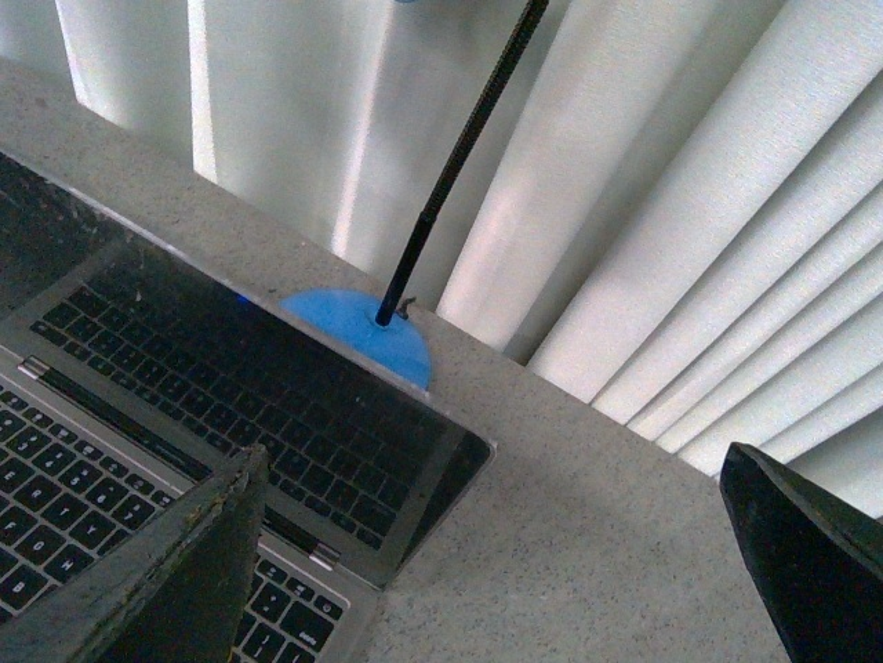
Is the laptop at pixel 140,435 less than 0.7 m away from the gripper tips or not? Yep.
